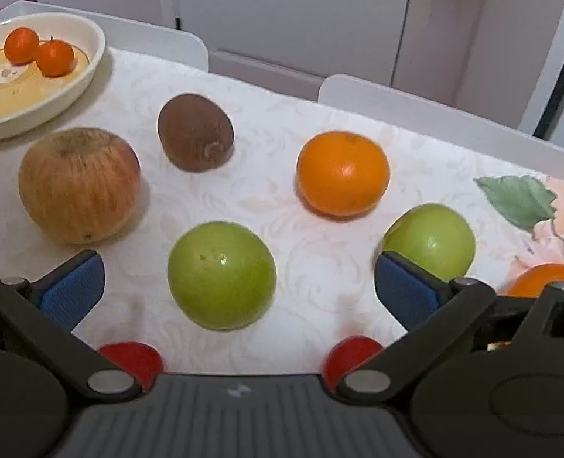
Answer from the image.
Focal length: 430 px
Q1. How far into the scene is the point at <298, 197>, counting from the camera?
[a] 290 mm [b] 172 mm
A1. a

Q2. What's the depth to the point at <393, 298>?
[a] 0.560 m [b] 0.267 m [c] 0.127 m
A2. c

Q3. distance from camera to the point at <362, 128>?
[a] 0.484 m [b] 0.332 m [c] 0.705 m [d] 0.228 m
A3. b

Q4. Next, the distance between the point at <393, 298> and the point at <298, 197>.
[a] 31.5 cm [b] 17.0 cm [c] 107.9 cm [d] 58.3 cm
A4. b

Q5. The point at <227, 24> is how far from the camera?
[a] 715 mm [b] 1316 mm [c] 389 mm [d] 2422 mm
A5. b

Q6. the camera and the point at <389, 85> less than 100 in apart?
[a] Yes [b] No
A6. a

